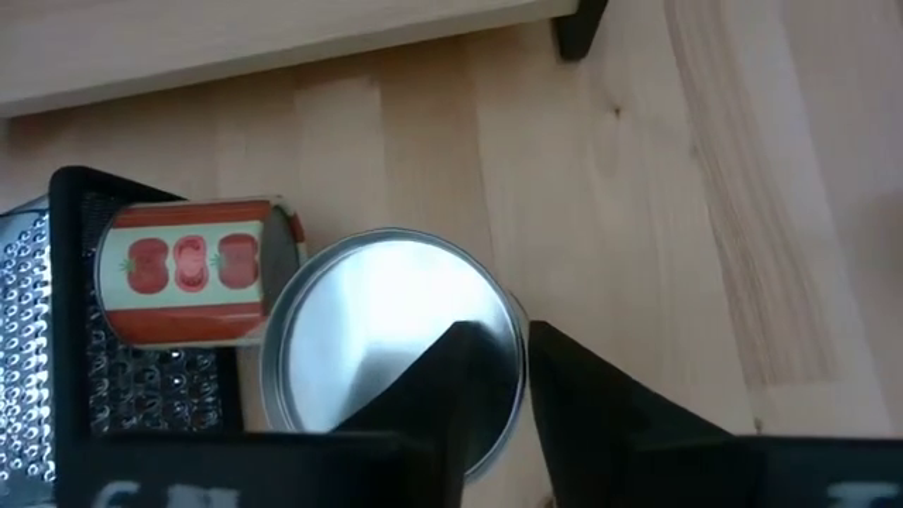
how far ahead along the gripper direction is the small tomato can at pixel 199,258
around 57 millimeters
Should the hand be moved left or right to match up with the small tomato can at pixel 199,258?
left
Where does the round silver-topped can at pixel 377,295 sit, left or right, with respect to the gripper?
left
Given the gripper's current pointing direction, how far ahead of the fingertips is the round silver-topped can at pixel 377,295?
around 11 millimeters
